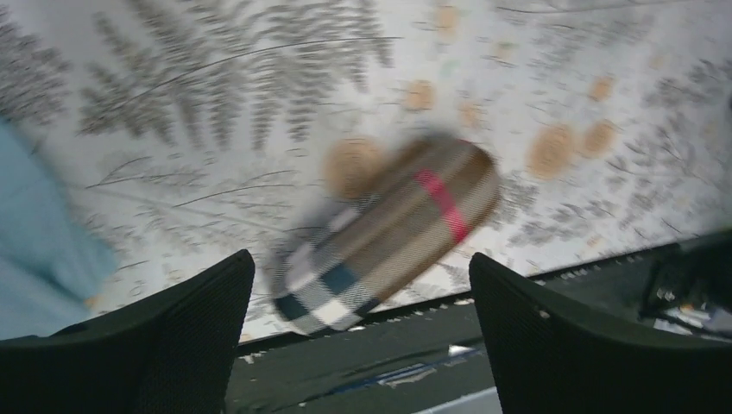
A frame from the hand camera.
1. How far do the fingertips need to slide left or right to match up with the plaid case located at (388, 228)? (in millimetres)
Right 14 mm.
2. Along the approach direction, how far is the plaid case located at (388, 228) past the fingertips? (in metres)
0.043 m.
